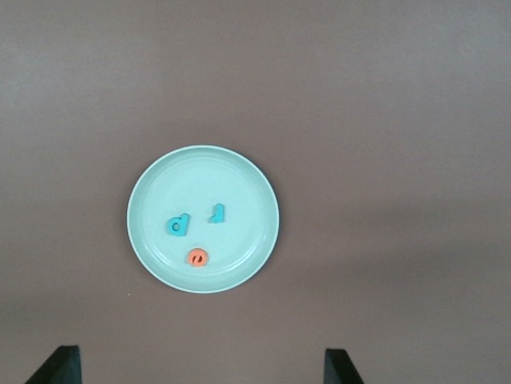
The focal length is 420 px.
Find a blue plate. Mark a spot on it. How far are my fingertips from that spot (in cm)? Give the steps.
Where the fingertips would meet: pixel (206, 357), depth ≈ 16.4 cm
Blue plate: pixel (203, 205), depth ≈ 56.0 cm
Ahead = object depth - fingertip depth = 56.0 - 16.4 = 39.6 cm
Right of the fingertips ≈ -3.0 cm
Down from the fingertips ≈ -6.1 cm
Total distance = √(ahead² + right² + down²) = √(39.6² + (-3.0)² + (-6.1)²) = 40.2 cm
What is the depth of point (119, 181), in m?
0.556
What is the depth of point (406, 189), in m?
0.567
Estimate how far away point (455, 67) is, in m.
0.537
